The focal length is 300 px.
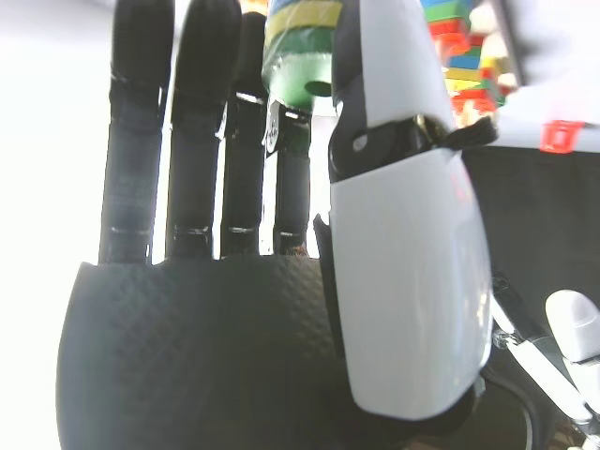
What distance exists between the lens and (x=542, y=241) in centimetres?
81.7

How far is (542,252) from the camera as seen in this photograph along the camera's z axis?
81.8cm

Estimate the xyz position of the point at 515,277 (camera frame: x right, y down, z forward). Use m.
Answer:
(0.606, 0.124, 0.827)

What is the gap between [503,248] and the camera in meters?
0.825

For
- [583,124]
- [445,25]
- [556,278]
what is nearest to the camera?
[445,25]

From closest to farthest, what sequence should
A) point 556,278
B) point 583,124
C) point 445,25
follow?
1. point 445,25
2. point 583,124
3. point 556,278

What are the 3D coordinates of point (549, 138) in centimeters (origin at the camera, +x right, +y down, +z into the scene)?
(37.2, -14.4, 43.0)

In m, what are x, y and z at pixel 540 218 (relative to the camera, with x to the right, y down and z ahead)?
(0.672, -0.042, 0.814)

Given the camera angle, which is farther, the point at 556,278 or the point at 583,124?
the point at 556,278

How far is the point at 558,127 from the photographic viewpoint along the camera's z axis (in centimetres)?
41.6

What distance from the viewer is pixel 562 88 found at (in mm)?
289

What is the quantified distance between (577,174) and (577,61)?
31.29 inches

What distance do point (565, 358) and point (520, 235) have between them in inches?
27.98

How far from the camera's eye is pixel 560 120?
0.405 metres

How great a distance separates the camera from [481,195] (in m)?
0.820

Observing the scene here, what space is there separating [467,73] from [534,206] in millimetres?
838

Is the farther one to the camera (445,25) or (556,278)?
(556,278)

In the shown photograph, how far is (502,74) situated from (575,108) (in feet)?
0.647

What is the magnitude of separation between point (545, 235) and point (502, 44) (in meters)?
0.843

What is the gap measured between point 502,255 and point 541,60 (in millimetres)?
725

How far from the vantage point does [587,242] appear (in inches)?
31.97

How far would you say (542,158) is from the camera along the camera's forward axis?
804 millimetres
